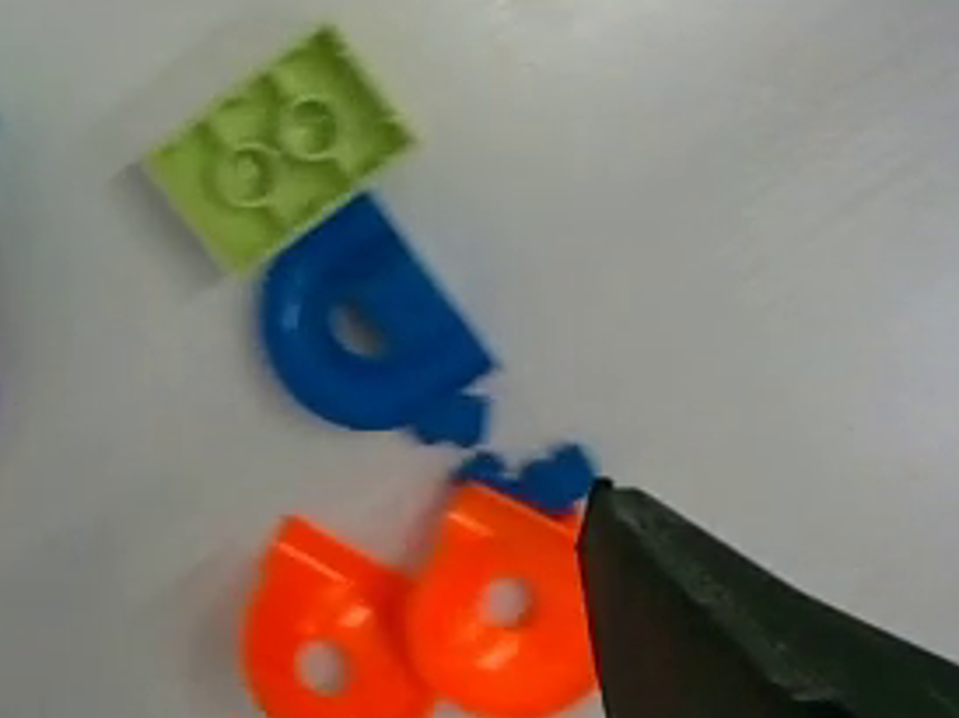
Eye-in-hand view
The lime green lego at (299, 138) — how long is it?
approximately 4.7 centimeters
is the lime green lego at (299, 138) thinner than 1 centimeter across
(Y/N)
N
